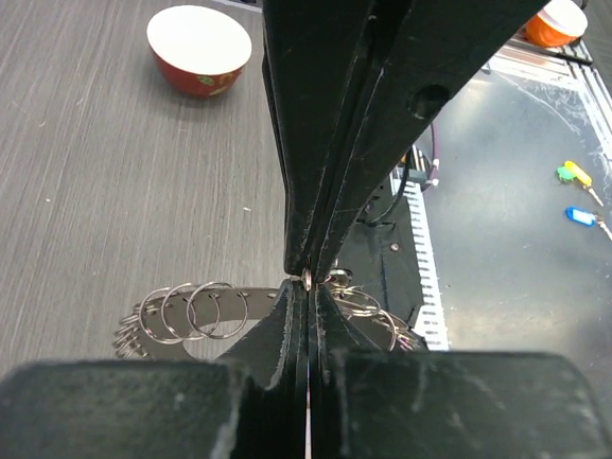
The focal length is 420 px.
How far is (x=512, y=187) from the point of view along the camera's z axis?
0.591 metres

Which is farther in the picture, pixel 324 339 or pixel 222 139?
pixel 222 139

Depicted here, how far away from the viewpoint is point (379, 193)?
512 mm

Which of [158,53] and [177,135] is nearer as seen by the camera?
[158,53]

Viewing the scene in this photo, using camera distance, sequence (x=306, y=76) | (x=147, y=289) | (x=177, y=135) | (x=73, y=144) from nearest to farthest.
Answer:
1. (x=306, y=76)
2. (x=147, y=289)
3. (x=73, y=144)
4. (x=177, y=135)

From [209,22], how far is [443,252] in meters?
0.401

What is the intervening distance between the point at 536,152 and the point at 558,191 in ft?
0.244

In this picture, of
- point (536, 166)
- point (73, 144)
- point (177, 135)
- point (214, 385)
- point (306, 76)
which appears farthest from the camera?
point (536, 166)

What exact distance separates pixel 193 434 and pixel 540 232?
0.625 m

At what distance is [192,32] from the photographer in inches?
20.17

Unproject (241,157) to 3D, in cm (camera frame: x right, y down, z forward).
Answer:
(-7.6, -8.4, 49.1)

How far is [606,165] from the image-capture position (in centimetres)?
67.8

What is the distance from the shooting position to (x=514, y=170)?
611 millimetres

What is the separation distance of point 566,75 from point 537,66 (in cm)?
7.0

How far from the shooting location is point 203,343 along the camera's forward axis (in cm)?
37.6

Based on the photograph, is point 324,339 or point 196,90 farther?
point 196,90

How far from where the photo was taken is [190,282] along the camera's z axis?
0.403 metres

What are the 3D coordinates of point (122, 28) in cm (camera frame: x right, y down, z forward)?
(-23.6, -25.9, 54.1)

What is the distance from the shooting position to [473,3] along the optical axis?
0.068m

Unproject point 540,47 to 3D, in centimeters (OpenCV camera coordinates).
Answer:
(45.9, -35.7, 80.4)

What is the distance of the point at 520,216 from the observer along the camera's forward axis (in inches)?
22.27

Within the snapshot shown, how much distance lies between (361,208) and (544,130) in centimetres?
69.6

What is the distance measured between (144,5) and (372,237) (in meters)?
0.441
